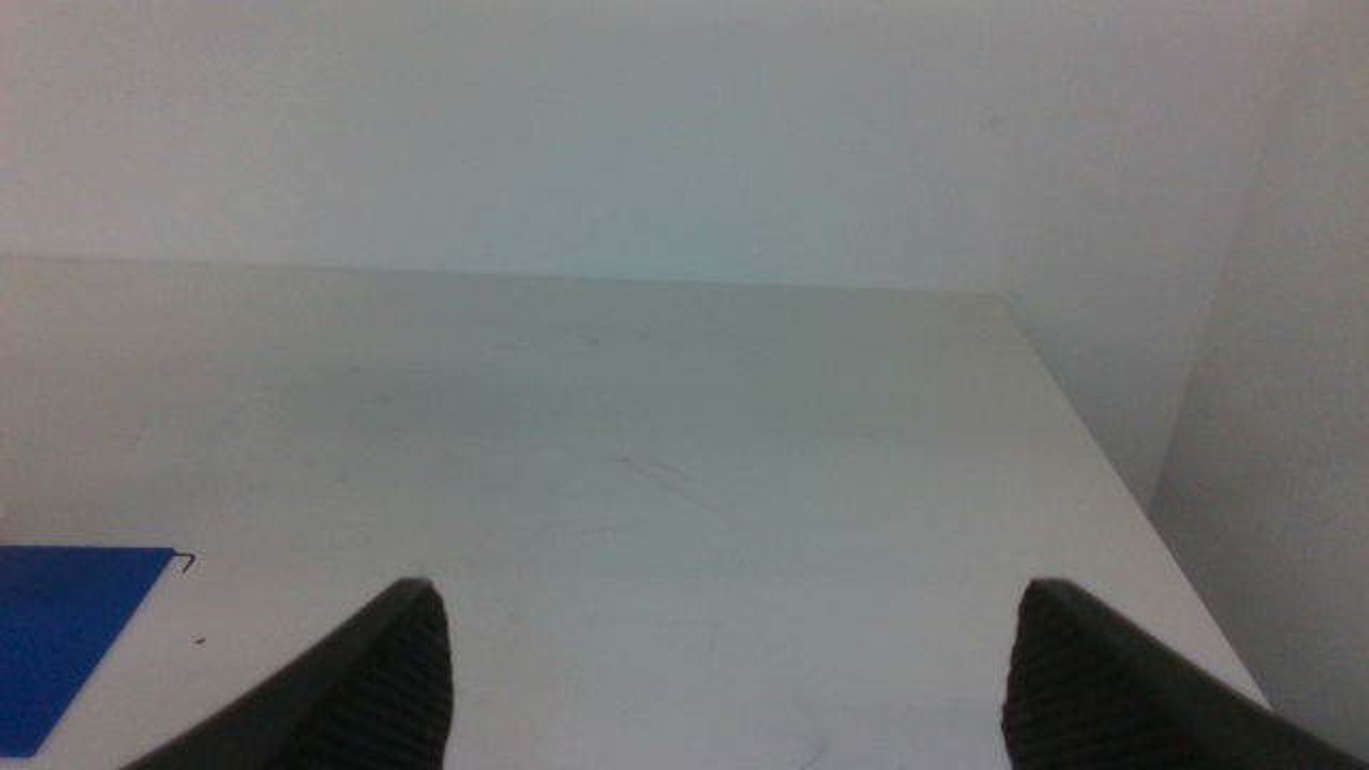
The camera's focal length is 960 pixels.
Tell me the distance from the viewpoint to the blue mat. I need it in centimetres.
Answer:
35.5cm
